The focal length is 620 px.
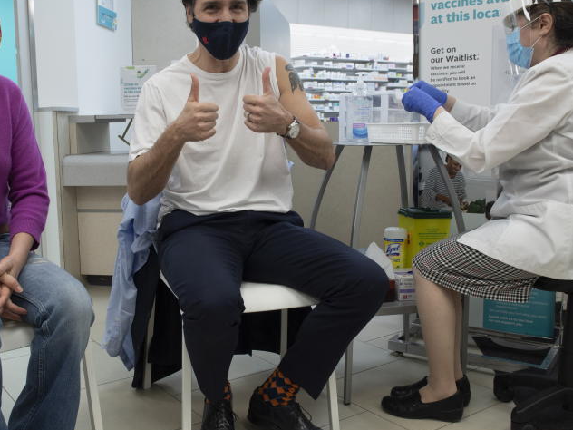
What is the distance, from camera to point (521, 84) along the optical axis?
6.08ft

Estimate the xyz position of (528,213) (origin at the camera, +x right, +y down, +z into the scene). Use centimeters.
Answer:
(69, -1, 182)

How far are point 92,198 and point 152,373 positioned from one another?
5.37ft

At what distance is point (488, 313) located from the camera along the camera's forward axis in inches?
103

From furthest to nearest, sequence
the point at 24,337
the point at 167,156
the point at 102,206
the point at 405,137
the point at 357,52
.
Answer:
the point at 357,52 → the point at 102,206 → the point at 405,137 → the point at 167,156 → the point at 24,337

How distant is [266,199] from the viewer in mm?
1877

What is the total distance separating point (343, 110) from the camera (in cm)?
234

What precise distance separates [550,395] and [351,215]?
1727mm

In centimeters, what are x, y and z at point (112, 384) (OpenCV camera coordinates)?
(-64, 62, 225)

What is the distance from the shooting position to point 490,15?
8.39 ft

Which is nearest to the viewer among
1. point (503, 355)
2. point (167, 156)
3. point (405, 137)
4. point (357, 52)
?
point (167, 156)

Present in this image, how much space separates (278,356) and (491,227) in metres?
1.09

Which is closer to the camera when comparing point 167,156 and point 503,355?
point 167,156

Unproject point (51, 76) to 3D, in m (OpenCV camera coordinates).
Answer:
(-1.38, -0.81, 3.50)

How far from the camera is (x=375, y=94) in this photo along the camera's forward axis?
2318mm

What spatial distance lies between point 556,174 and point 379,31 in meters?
9.44

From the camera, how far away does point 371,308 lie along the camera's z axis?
1.74 meters

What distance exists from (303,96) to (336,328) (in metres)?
0.72

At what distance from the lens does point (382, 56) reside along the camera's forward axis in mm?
10621

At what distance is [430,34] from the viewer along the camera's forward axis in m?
2.63

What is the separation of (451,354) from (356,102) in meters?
0.93

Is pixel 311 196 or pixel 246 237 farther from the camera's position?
pixel 311 196

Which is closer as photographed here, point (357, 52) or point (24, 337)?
point (24, 337)
